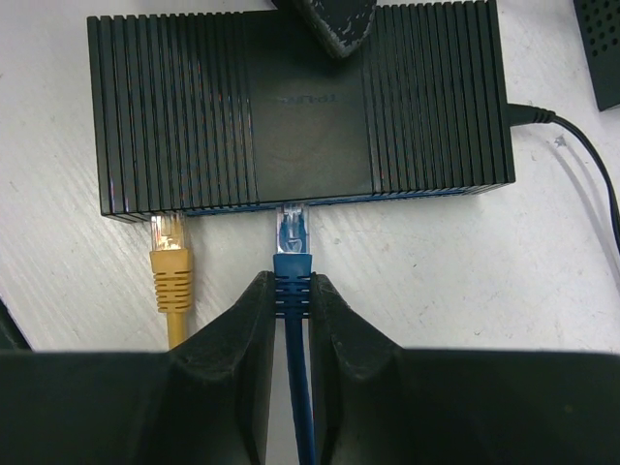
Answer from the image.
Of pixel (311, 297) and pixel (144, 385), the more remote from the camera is pixel (311, 297).
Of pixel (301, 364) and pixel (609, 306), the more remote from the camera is pixel (609, 306).
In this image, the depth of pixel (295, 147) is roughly 5.5 inches.
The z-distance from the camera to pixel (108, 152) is 5.3 inches.
